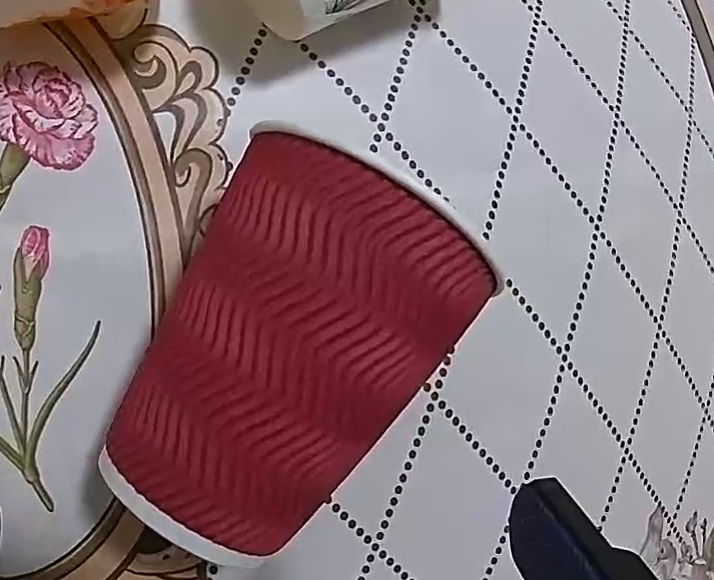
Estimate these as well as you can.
Pixel (405, 18) lies at roughly 0.245 meters from the camera.
From the lens, pixel (96, 51) is about 0.199 meters away.
Pixel (460, 389) is at a depth of 0.239 meters.
The segment joining pixel (96, 51) and pixel (442, 118) has a length of 0.138 meters.
